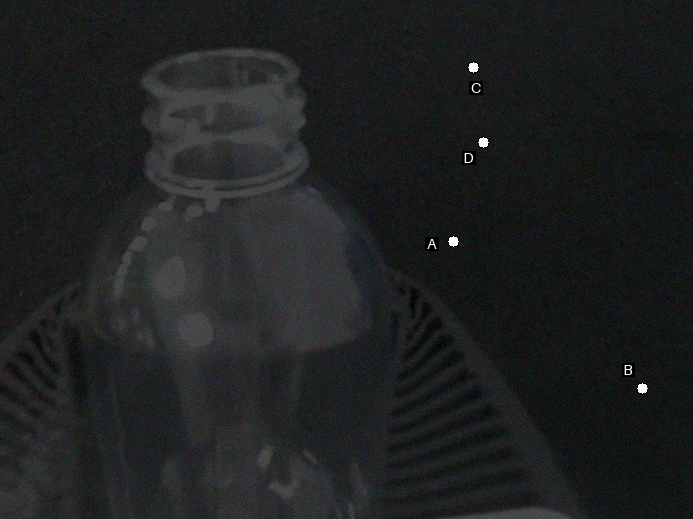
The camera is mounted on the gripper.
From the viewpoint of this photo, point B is 8.4 inches away.
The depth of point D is 9.1 inches.
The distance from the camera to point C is 9.4 inches.
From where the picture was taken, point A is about 8.7 inches away.
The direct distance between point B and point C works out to 4.0 inches.
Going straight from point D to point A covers 1.3 inches.
